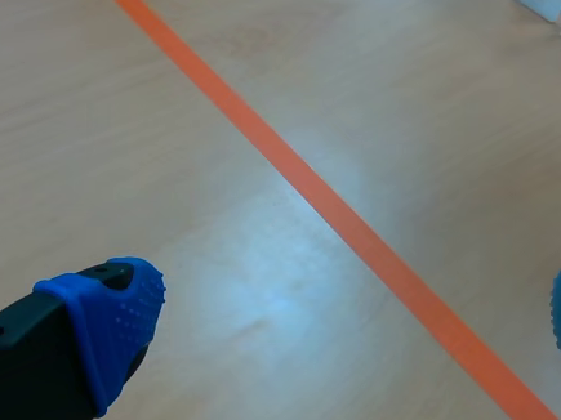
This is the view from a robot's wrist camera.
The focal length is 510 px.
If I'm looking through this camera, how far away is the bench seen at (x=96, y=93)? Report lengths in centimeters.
Depth: 38.1 centimeters.
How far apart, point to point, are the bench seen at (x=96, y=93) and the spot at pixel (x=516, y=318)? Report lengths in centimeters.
Roughly 32.0 centimeters in a straight line.
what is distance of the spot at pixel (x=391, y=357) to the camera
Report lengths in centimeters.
It's roughly 26.0 centimeters from the lens.
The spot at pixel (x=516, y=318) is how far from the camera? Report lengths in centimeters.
Approximately 27.3 centimeters.
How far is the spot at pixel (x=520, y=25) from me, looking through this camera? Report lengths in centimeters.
Approximately 43.5 centimeters.
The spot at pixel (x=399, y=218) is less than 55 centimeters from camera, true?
Yes.
